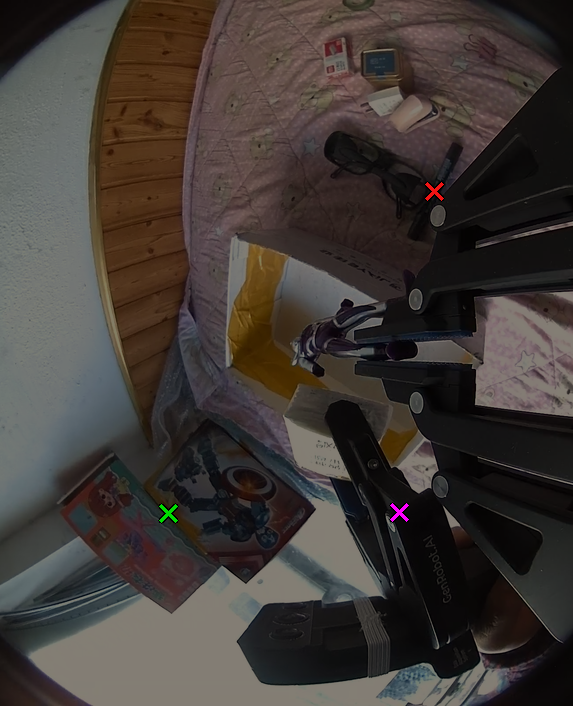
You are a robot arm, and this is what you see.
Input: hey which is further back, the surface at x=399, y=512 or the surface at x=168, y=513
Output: the surface at x=168, y=513
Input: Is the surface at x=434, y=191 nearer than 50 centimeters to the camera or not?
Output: yes
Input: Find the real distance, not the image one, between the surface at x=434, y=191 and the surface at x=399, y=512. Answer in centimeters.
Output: 30 centimeters
